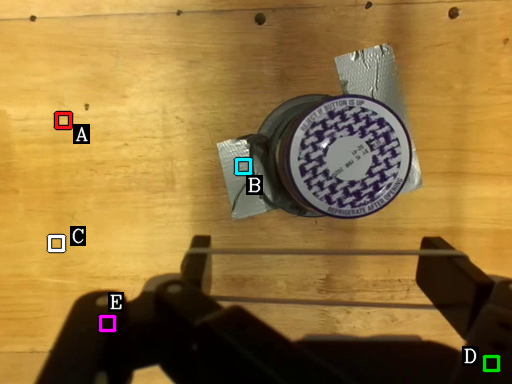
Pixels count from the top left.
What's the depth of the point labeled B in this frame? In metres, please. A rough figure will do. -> 0.34
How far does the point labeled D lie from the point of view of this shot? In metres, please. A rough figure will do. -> 0.08
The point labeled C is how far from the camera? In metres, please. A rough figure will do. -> 0.35
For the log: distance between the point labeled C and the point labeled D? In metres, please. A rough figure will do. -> 0.36
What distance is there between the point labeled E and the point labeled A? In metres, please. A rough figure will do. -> 0.29
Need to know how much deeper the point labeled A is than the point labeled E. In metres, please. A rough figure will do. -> 0.24
